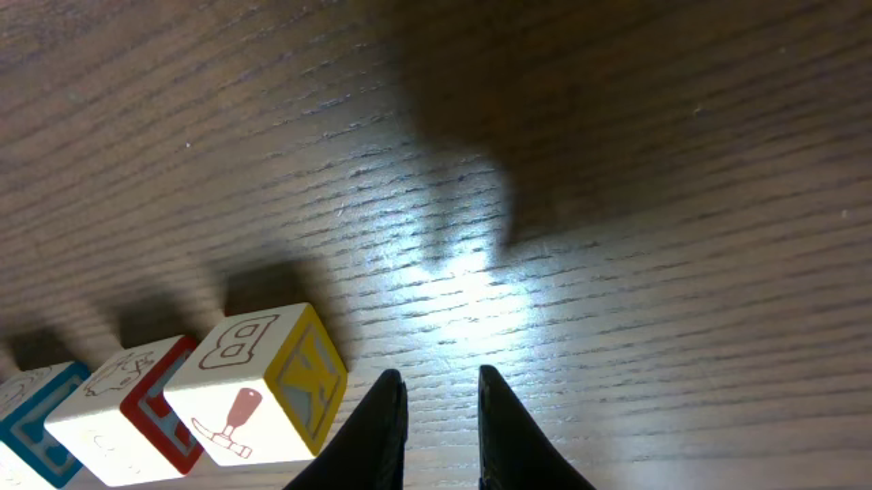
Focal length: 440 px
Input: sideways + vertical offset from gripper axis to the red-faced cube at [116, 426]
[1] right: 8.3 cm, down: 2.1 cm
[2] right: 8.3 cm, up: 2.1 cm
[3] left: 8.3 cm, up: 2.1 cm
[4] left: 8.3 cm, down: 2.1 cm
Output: 4
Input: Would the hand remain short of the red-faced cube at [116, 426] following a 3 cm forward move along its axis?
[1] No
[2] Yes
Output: 1
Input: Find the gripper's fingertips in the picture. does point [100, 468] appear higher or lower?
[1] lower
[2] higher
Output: 1
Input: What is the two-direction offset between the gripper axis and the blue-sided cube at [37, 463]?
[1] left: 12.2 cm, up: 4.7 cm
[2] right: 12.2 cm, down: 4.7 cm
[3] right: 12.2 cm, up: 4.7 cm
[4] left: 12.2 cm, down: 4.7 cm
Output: 4
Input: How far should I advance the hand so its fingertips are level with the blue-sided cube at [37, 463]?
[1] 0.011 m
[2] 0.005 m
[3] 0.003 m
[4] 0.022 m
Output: 4
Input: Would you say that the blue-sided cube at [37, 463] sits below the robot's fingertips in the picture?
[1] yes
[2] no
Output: 1
